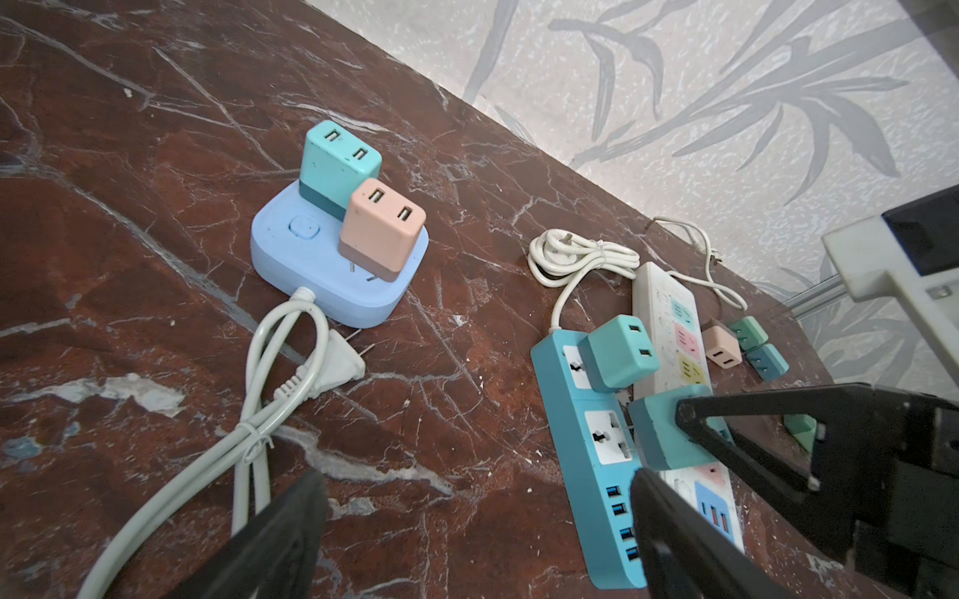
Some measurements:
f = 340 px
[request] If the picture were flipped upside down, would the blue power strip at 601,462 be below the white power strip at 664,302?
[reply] No.
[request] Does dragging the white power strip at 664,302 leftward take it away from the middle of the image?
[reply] No.
